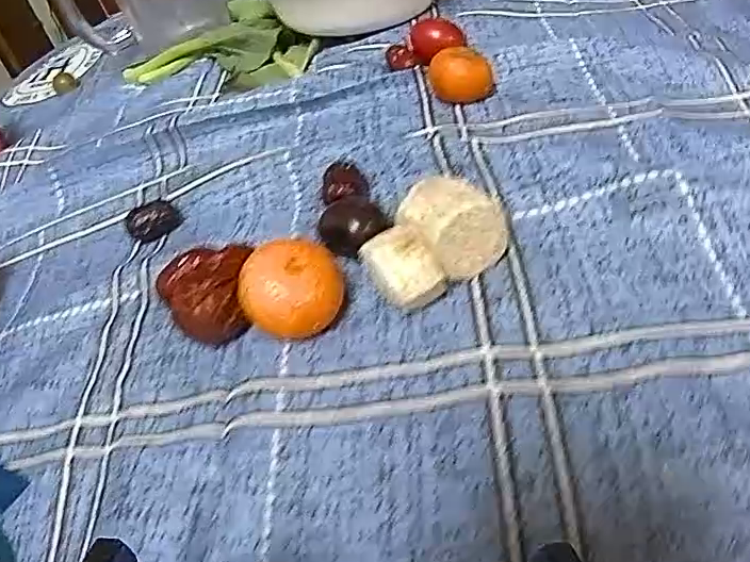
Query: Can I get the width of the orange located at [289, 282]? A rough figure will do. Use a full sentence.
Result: The real width of the orange located at [289, 282] is roughly 4cm.
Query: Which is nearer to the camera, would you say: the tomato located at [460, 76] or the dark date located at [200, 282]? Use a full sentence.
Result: Of the tomato located at [460, 76] and the dark date located at [200, 282], the lower depth value goes to the dark date.
